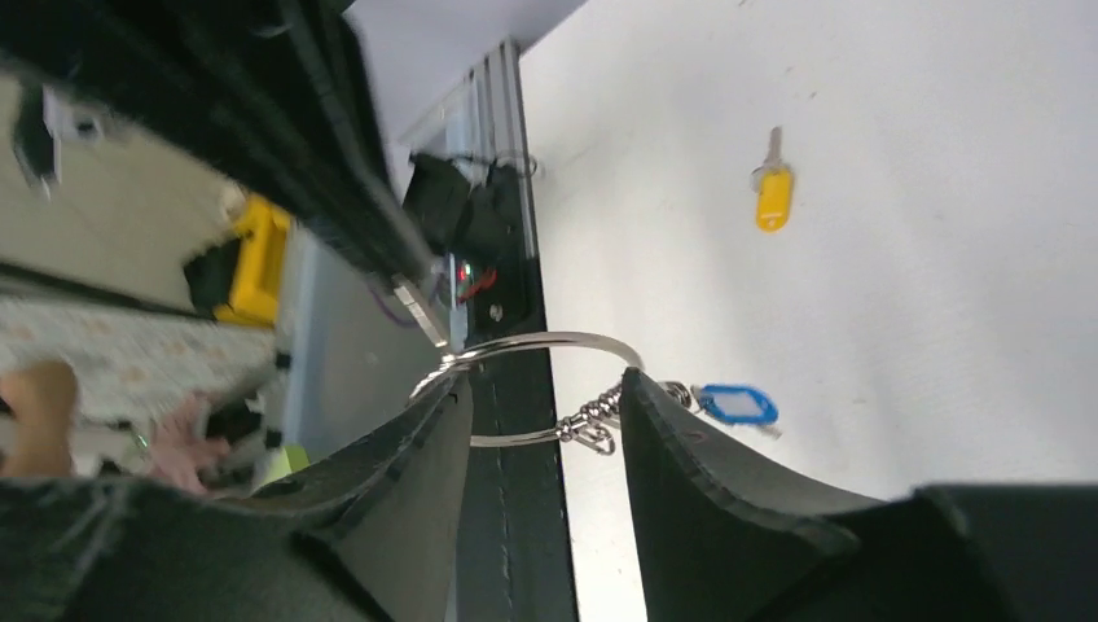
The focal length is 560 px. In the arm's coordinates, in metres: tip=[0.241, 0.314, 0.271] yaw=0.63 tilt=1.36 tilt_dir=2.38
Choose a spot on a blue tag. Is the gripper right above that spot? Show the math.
Blue tag: pixel (737, 404)
Where the gripper would land: (824, 480)
Offset right in the image ≈ -0.046 m
Offset up in the image ≈ 0.054 m
Image right, in the arm's axes = (cos(yaw), sin(yaw)) = (cos(0.63), sin(0.63)) = (0.808, 0.589)
Image up, in the arm's axes = (-sin(yaw), cos(yaw)) = (-0.589, 0.808)
Move = offset right · image right + offset up · image up = -0.046 · (0.808, 0.589) + 0.054 · (-0.589, 0.808) = (-0.069, 0.017) m
Target = tip + move = (0.241, 0.314) + (-0.069, 0.017) = (0.172, 0.331) m
Length of the move = √((-0.069)² + 0.017²) = 0.071 m
Lined up (within 0.02 m)? 0.071 ≥ 0.02, so no
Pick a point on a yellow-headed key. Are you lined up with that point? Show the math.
Yellow-headed key: pixel (776, 174)
Where the gripper would land: (824, 480)
Offset right in the image ≈ 0.010 m, after correcting for the viewing angle (in raw pixels, the point is left of the landing spot)
Offset up in the image ≈ 0.213 m
Image right, in the arm's axes = (cos(yaw), sin(yaw)) = (cos(0.63), sin(0.63)) = (0.808, 0.589)
Image up, in the arm's axes = (-sin(yaw), cos(yaw)) = (-0.589, 0.808)
Move = offset right · image right + offset up · image up = 0.010 · (0.808, 0.589) + 0.213 · (-0.589, 0.808) = (-0.117, 0.178) m
Target = tip + move = (0.241, 0.314) + (-0.117, 0.178) = (0.124, 0.492) m
Length of the move = √((-0.117)² + 0.178²) = 0.213 m
Lined up (within 0.02 m)? 0.213 ≥ 0.02, so no
